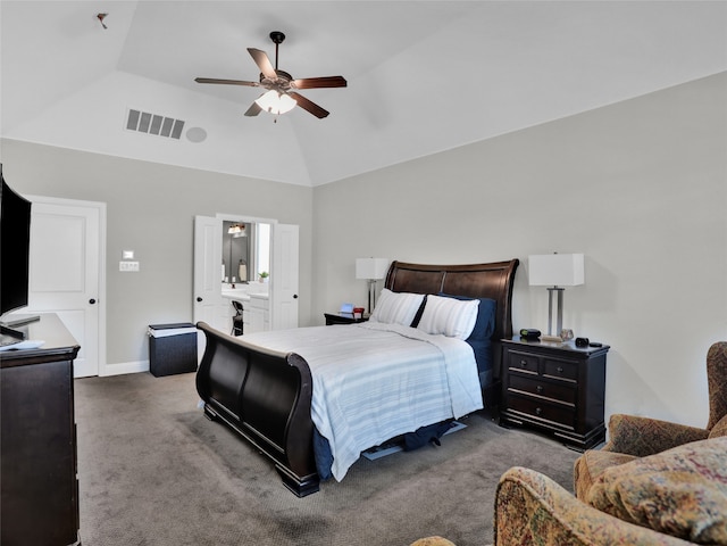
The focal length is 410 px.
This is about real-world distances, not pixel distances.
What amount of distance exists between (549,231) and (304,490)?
3.08 meters

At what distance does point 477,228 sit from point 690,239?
190 cm

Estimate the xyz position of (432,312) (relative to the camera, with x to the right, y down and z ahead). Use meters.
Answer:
(0.69, 0.39, 4.08)

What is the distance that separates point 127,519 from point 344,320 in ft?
11.3

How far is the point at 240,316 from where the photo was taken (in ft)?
25.0

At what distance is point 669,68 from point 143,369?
6433 millimetres

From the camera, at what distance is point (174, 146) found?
5527 millimetres

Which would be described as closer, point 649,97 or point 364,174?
point 649,97

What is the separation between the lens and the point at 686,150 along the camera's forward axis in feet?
10.1

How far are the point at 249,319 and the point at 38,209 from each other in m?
3.31

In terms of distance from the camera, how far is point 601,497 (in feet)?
2.64

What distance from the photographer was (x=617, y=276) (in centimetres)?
342

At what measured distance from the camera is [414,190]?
5250 mm

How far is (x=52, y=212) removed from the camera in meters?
4.83

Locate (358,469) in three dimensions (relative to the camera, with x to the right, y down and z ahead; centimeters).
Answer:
(-4, 137, 284)

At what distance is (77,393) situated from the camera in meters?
4.45

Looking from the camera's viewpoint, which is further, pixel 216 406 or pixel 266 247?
pixel 266 247

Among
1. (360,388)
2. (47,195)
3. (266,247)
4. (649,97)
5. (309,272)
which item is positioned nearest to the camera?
(360,388)

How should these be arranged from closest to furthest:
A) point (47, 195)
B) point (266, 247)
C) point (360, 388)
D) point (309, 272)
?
1. point (360, 388)
2. point (47, 195)
3. point (309, 272)
4. point (266, 247)

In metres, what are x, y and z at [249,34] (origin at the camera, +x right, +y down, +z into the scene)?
(-1.08, -2.24, 3.83)

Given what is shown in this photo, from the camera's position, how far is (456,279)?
14.8 feet

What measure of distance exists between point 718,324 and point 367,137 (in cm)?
410

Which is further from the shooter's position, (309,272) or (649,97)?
(309,272)
